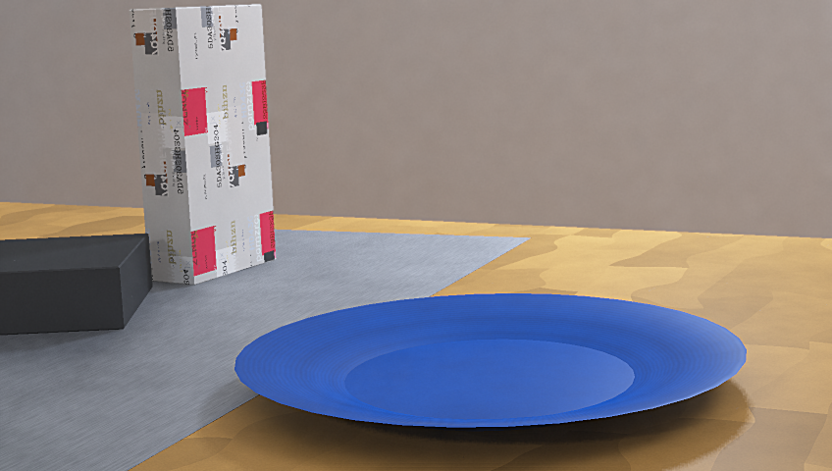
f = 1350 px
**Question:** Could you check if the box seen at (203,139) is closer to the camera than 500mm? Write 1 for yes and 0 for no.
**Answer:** 0

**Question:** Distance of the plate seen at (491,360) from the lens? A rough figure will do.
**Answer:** Maybe 665mm.

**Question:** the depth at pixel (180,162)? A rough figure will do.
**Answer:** About 881mm.

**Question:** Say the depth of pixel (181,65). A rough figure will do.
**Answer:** The camera is 869mm from pixel (181,65).

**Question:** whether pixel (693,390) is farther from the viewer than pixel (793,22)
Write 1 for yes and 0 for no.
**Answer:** 0

